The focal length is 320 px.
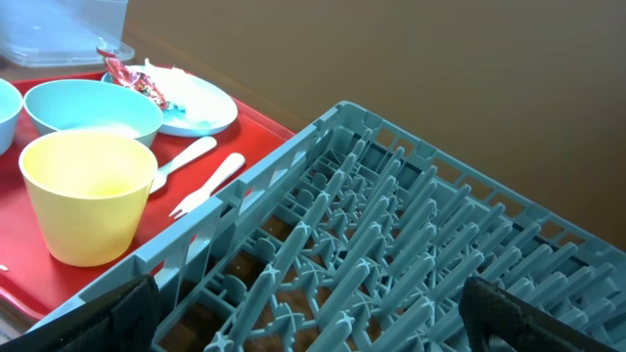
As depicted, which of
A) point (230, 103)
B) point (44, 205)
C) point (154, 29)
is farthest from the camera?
point (154, 29)

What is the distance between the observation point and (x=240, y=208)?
0.828 feet

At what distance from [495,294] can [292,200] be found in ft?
1.020

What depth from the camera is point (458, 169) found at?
485 mm

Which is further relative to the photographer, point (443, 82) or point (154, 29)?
point (154, 29)

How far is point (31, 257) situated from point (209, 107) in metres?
0.321

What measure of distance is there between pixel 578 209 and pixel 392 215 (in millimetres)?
365

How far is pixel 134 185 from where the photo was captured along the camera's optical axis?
0.246 meters

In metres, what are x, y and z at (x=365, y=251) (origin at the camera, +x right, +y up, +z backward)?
(0.059, -0.082, -0.340)

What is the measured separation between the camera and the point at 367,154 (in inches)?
20.09

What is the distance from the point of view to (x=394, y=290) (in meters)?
0.297

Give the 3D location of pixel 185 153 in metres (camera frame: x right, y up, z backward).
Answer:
(-0.152, 0.027, -0.386)

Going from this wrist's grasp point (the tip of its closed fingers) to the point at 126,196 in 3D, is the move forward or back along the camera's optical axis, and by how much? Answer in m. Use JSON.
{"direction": "forward", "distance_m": 0.107}

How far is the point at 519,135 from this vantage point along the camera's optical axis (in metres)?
0.529

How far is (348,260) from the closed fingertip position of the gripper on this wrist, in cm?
24.4

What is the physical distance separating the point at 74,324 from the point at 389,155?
477 millimetres

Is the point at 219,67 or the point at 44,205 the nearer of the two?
the point at 44,205

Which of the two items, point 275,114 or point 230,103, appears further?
point 275,114

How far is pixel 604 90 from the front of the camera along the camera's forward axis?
1.529 feet

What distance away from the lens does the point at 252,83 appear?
25.57 inches

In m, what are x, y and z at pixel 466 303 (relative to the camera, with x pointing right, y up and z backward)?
(0.046, -0.038, -0.093)

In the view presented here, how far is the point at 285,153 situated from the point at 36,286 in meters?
0.205

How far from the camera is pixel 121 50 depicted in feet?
1.758

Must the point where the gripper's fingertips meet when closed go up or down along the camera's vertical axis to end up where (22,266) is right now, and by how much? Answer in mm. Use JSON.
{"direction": "down", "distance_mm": 29}

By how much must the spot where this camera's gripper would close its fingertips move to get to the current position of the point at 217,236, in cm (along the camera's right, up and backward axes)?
(-6.8, -1.0, -13.9)

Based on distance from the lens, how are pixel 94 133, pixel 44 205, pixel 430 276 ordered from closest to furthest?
pixel 44 205, pixel 94 133, pixel 430 276

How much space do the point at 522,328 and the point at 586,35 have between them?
566 millimetres
